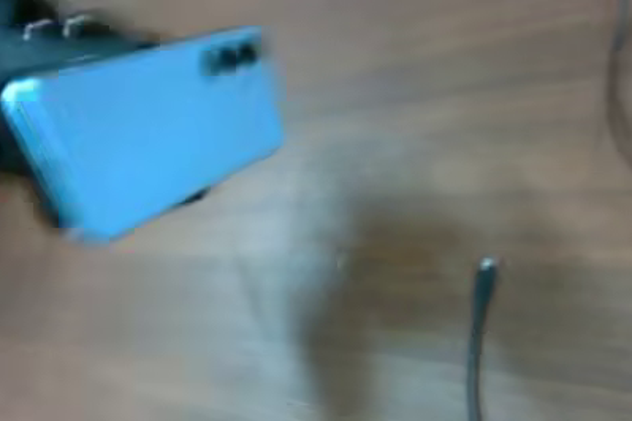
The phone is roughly 0.071 meters across.
